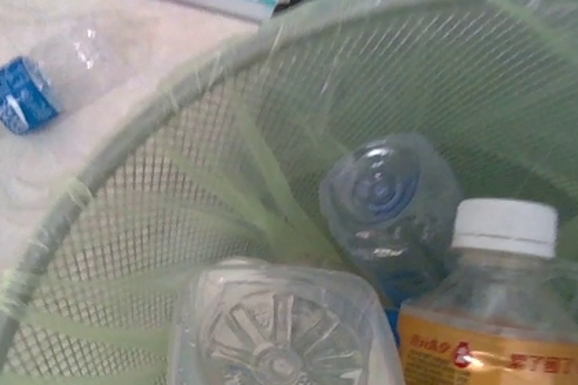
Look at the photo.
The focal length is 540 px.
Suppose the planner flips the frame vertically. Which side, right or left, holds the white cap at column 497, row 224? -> right
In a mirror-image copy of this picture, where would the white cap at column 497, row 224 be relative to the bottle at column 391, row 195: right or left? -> left
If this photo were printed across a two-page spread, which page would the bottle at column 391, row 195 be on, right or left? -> right
